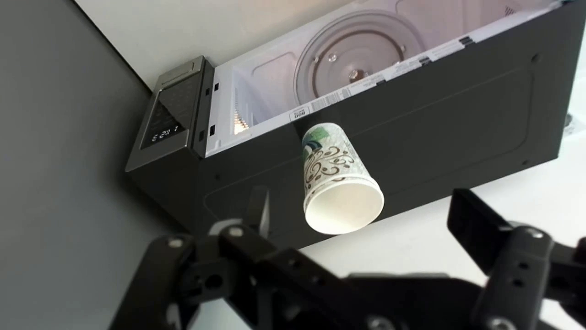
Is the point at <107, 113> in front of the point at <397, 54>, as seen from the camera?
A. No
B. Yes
B.
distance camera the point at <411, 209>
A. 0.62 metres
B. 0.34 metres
A.
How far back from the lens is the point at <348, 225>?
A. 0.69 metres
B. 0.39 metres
B.
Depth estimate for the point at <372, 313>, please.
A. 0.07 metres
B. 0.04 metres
A.
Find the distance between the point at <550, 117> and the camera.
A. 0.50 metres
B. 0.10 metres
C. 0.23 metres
A.
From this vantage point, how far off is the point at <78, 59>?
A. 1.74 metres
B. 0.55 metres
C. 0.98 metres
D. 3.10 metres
B.
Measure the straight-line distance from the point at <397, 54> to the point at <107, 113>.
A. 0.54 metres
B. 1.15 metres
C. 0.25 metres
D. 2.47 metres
A.
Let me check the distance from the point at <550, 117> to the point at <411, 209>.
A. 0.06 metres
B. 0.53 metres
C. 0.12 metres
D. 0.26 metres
D.
